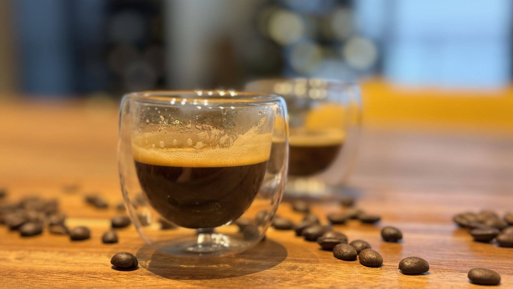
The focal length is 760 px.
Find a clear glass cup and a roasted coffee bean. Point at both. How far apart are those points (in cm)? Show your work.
Clear glass cup: pixel (202, 167), depth ~ 27.7 cm
Roasted coffee bean: pixel (331, 240), depth ~ 29.8 cm
Gap across the image ~ 5.7 cm
Depth gap = 29.8 - 27.7 = 2.1 cm
Total distance = sqrt(gap across the image**2 + depth gap**2) = sqrt(5.7**2 + 2.1**2) = 6.1 cm
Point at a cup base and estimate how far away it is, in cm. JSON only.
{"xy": [202, 246], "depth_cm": 30.2}
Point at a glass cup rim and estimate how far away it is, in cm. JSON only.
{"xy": [205, 97], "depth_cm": 32.1}
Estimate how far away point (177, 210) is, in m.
0.29
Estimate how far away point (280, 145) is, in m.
0.30
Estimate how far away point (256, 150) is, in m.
0.29
